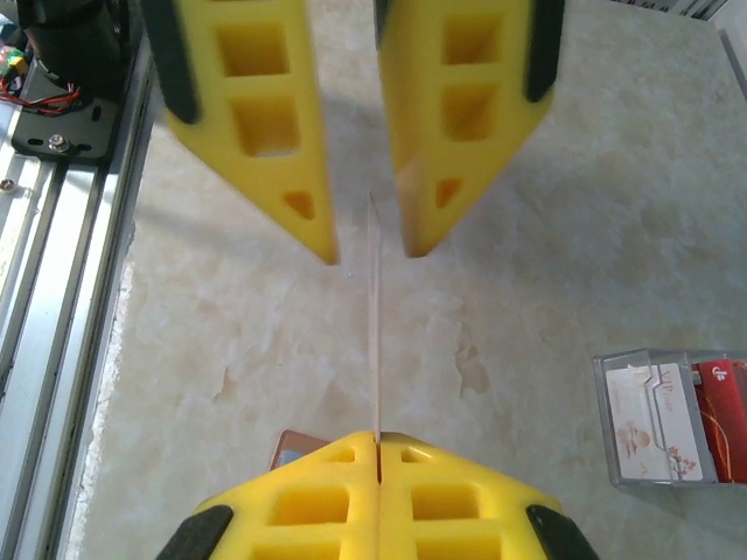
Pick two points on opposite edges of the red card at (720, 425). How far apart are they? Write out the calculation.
Physical span ≈ 8.9 cm
Edge pixels: (720, 359), (720, 480)
Apparent span = 480 − 359 = 121 px
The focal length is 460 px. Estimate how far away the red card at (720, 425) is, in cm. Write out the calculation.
Distance from the camera = focal length × physical span ÷ apparent span = 460 × 8.9 ÷ 121 = 33.8 cm
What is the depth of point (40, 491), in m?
0.284
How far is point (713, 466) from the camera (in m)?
0.333
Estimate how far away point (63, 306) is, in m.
0.328
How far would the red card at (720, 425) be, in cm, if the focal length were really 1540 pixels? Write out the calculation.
Distance from the camera = focal length × physical span ÷ apparent span = 1540 × 8.9 ÷ 121 = 113.3 cm
